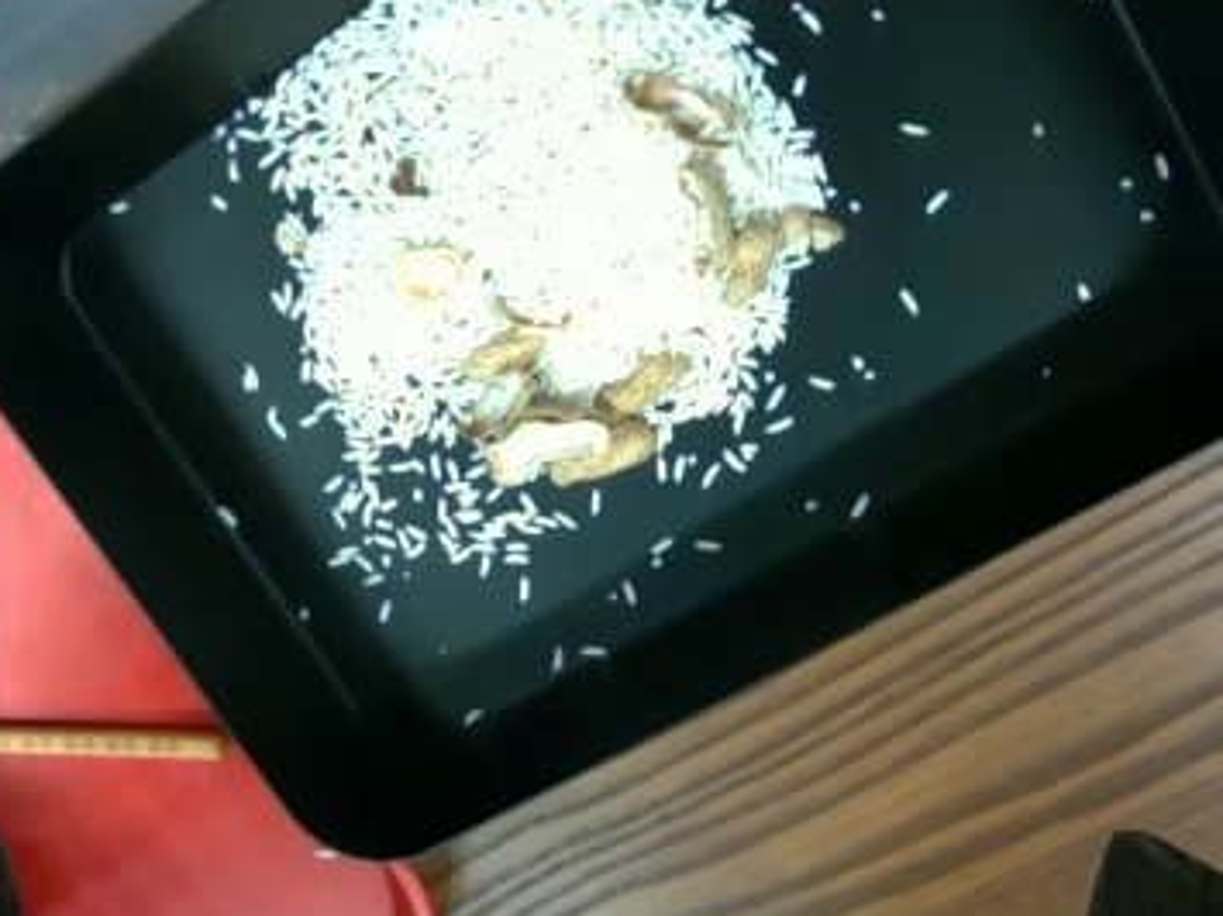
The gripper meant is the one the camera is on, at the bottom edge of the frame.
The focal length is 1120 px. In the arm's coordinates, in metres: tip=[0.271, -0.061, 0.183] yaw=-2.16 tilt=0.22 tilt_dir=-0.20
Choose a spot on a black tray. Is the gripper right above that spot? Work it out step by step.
Black tray: pixel (1049, 390)
Where the gripper would land: (618, 444)
Gap right in the picture: about 0.103 m
Gap up in the picture: about 0.015 m
Picture right, in the arm's axes = (cos(yaw), sin(yaw)) = (cos(-2.16), sin(-2.16)) = (-0.556, -0.831)
Picture up, in the arm's axes = (-sin(yaw), cos(yaw)) = (0.831, -0.556)
Move = gap right * picture right + gap up * picture up = 0.103 * (-0.556, -0.831) + 0.015 * (0.831, -0.556) = (-0.045, -0.094) m
Goal = tip + move = (0.271, -0.061) + (-0.045, -0.094) = (0.226, -0.155) m
Distance to move = sqrt((-0.045)^2 + (-0.094)^2) = 0.104 m
Lined up (within 0.02 m)? 0.104 >= 0.02, so no
